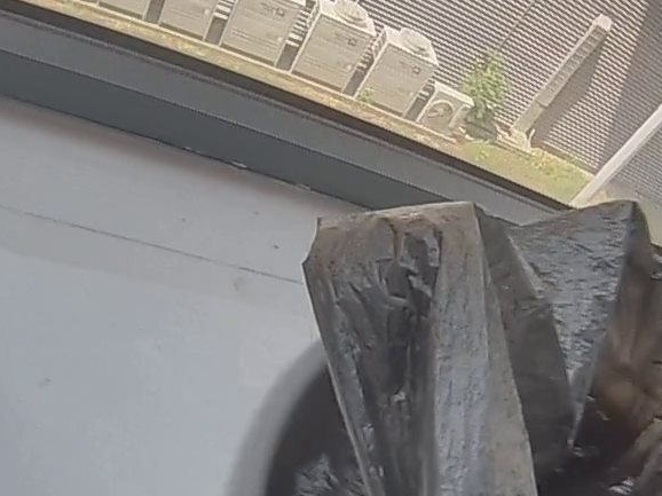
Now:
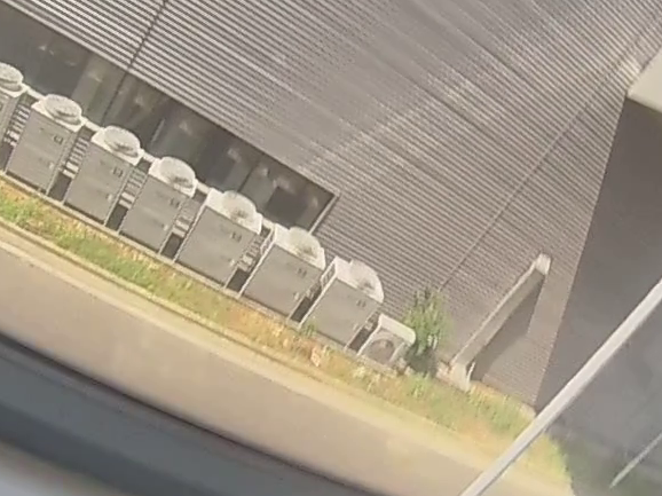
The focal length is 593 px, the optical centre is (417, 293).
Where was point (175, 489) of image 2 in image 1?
[253, 155]
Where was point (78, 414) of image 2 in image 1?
[148, 81]
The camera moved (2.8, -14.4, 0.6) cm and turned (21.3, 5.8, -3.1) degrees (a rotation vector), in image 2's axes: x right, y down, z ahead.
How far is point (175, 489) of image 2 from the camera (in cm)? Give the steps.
In image 1: (253, 155)
Lens distortion: too large to triangulate
Depth by eye: about 60.8 cm
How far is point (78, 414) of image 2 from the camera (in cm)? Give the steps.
In image 1: (148, 81)
Lens distortion: too large to triangulate
Depth by eye: about 55.2 cm
